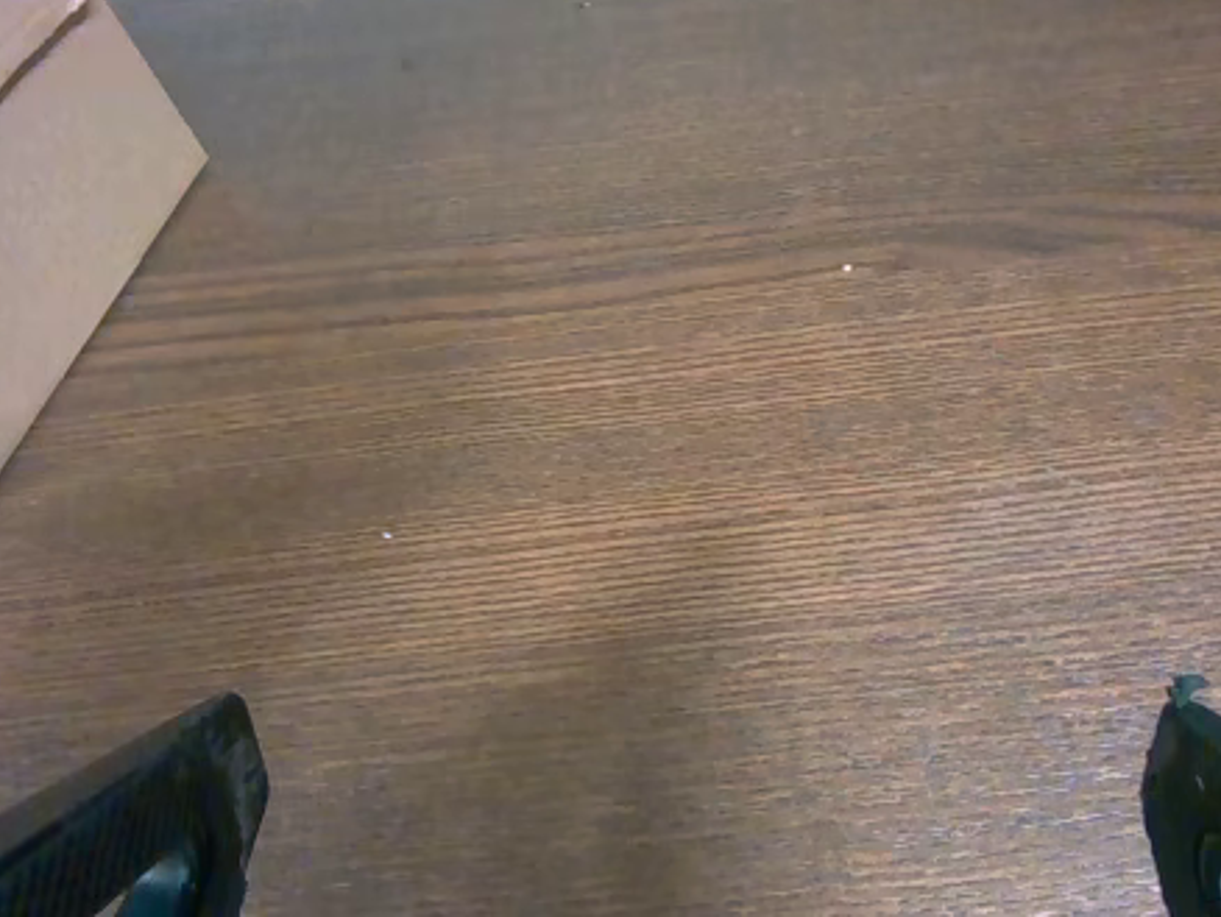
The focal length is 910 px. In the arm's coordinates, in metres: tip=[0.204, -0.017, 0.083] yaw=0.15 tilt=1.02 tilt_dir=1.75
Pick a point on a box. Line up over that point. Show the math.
Box: at (9, 154)
Going straight down, the gripper lands at: (732, 869)
Offset right in the image ≈ -0.179 m
Offset up in the image ≈ 0.155 m
Image right, in the arm's axes = (cos(yaw), sin(yaw)) = (cos(0.15), sin(0.15)) = (0.989, 0.149)
Image up, in the arm's axes = (-sin(yaw), cos(yaw)) = (-0.149, 0.989)
Move = offset right × image right + offset up × image up = -0.179 × (0.989, 0.149) + 0.155 × (-0.149, 0.989) = (-0.200, 0.127) m
Goal = tip + move = (0.204, -0.017) + (-0.200, 0.127) = (0.004, 0.110) m
Length of the move = √((-0.200)² + 0.127²) = 0.237 m
Lined up already (within 0.02 m)? 0.237 ≥ 0.02, so no
